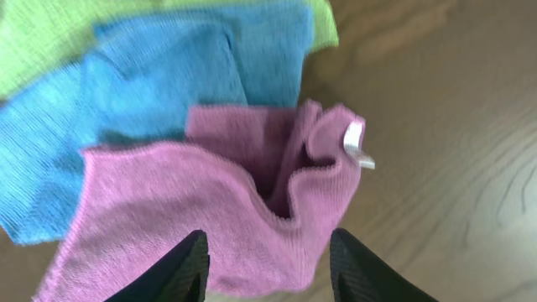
Distance from the fingertips to the cloth at <169, 189>: 110 millimeters.
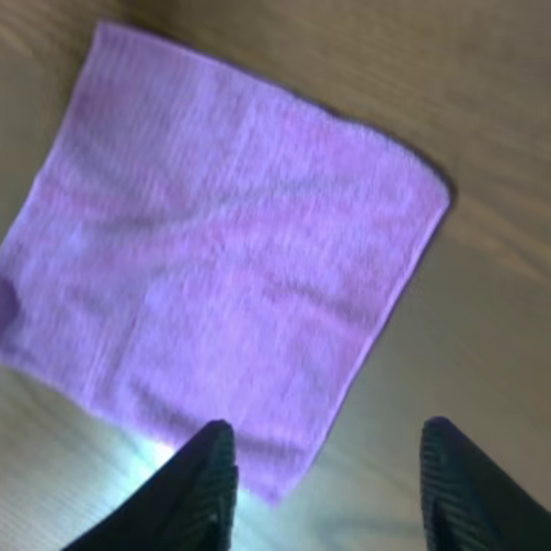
Distance from the fingertips to the purple cloth at <208, 254>: 294 millimeters.
